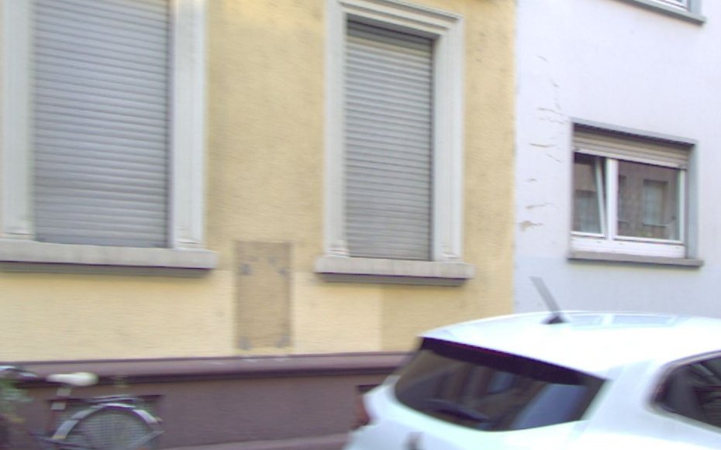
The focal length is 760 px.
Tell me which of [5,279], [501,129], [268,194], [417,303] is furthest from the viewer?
[501,129]

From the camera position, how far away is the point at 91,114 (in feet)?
18.6

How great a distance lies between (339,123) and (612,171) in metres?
3.73

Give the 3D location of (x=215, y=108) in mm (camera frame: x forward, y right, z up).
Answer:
(6017, -1127, 864)

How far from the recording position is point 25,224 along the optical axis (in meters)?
5.28

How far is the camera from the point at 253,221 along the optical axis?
6.12 m

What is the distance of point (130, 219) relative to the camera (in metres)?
5.75

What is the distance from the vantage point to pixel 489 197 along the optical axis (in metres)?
7.38

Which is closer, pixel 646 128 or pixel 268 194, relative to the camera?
pixel 268 194

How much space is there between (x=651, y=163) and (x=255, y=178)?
207 inches

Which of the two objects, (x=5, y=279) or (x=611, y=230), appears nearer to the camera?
(x=5, y=279)

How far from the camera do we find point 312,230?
250 inches

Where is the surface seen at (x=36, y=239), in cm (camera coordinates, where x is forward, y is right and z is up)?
(514, -221, -10)

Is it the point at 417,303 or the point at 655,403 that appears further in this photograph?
the point at 417,303

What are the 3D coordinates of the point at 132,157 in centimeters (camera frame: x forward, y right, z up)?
(581, -173, 49)

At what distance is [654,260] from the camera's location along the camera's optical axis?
859 centimetres

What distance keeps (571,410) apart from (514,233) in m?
4.80

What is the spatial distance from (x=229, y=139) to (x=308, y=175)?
730mm

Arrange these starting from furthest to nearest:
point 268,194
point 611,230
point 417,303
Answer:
1. point 611,230
2. point 417,303
3. point 268,194

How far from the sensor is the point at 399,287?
676 cm

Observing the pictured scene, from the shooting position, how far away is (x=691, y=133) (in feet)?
29.7

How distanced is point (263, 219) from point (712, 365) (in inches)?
149

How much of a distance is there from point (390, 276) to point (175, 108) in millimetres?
2268
